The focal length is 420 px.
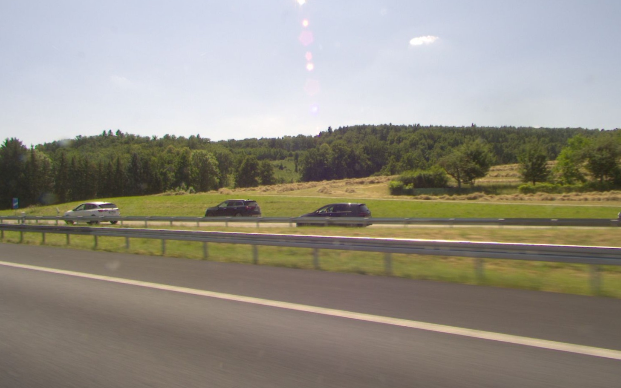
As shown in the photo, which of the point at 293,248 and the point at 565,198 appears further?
the point at 565,198

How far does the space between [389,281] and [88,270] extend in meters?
7.08

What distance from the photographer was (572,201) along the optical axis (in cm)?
4528

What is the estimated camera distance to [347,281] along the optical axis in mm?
8400

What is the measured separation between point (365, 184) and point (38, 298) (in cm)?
6304

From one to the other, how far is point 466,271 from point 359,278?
308cm

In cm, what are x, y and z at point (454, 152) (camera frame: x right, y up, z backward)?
(2036, 560, -5856)

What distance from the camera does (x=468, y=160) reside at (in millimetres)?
55857

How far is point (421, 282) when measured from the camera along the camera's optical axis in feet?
27.2

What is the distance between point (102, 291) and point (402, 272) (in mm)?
5924

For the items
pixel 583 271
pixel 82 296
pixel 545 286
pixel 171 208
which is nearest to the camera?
pixel 82 296

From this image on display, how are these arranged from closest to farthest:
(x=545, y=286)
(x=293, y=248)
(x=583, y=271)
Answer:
(x=545, y=286), (x=583, y=271), (x=293, y=248)

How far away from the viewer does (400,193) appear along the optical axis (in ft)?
179

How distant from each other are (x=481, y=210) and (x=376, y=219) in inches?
846

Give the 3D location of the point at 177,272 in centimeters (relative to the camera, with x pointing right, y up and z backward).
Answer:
(-303, -173, -962)

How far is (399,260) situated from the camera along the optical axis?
1135 cm

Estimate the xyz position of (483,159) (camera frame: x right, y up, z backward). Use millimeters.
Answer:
(23425, 4410, -56070)

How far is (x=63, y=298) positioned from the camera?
693cm

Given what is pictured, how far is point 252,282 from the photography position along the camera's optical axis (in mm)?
8324

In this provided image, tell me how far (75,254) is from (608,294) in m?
14.1

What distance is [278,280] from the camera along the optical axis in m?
8.51

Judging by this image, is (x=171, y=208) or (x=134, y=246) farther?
(x=171, y=208)

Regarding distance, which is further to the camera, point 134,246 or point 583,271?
point 134,246
